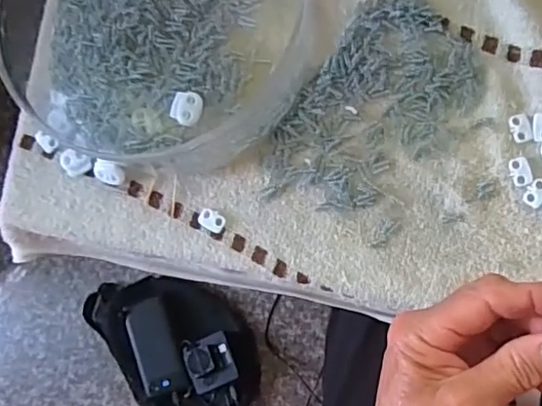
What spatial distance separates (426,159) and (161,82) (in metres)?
0.19

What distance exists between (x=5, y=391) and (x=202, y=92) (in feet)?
2.59

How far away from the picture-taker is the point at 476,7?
37.1 cm

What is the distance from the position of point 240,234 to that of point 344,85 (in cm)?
12.2

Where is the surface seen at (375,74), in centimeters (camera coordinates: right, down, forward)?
(7.2, -8.5, 38.0)

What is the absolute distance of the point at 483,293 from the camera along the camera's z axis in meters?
0.26

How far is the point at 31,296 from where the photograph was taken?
96.6 cm

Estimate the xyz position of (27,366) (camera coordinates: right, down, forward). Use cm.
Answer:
(-38.5, 26.9, 96.7)

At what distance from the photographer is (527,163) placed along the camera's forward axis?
1.134 ft

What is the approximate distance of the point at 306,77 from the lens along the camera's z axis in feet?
1.28

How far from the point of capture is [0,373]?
97.8 cm

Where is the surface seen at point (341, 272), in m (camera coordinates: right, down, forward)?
(0.049, 0.046, 0.370)

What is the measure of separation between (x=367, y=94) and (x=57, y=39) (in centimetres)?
22.3

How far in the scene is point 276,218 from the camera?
0.39 m

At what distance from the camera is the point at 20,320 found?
0.97 m

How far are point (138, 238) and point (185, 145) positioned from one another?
0.240ft

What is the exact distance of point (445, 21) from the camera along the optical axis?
0.37m
